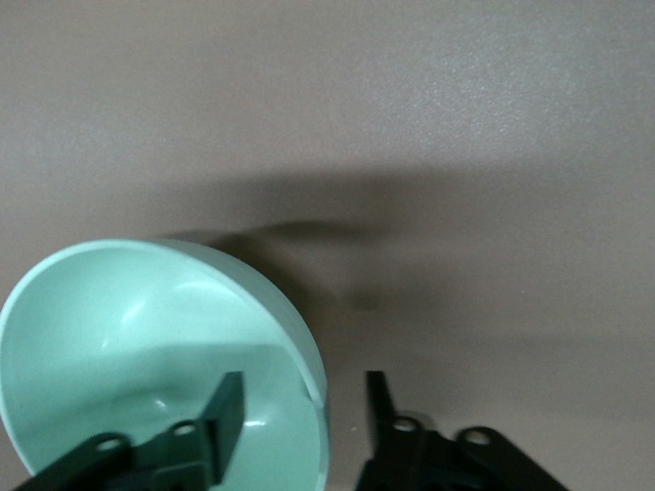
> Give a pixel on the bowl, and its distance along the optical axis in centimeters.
(124, 338), 18.0 centimetres
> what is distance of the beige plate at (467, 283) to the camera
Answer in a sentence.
I can't see the beige plate here.
